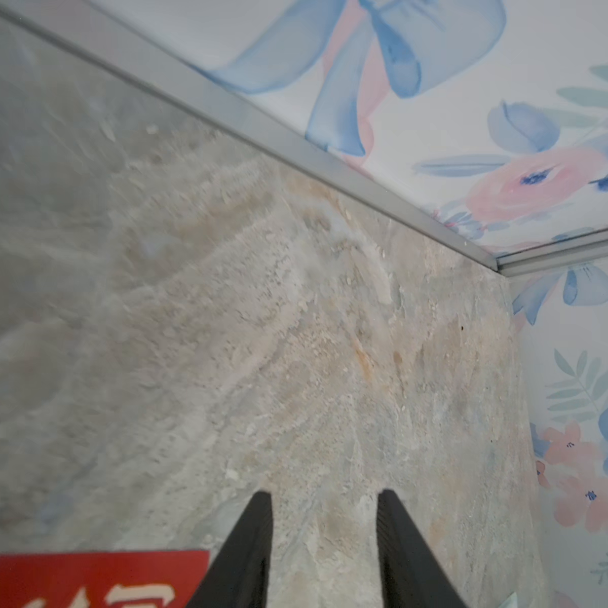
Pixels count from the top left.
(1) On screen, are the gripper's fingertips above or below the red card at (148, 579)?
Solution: above
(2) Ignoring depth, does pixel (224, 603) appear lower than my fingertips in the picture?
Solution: yes
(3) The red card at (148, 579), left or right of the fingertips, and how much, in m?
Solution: left by 0.057
